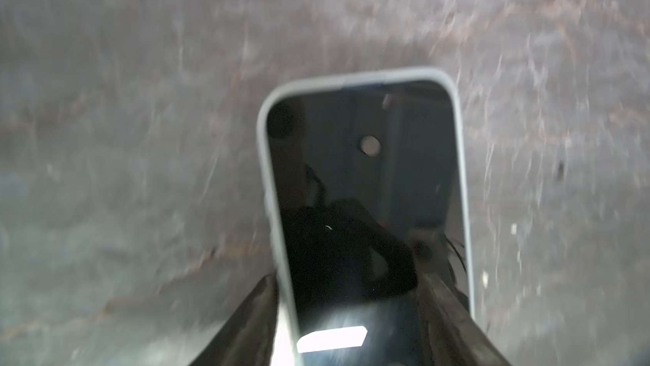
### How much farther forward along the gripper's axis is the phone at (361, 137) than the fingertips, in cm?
2.4 centimetres

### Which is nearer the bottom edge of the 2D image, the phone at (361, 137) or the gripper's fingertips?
the gripper's fingertips

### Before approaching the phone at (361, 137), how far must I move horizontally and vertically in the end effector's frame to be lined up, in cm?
0.5 centimetres right, 4.8 centimetres up

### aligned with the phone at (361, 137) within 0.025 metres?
no

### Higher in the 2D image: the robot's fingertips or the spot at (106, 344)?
the robot's fingertips

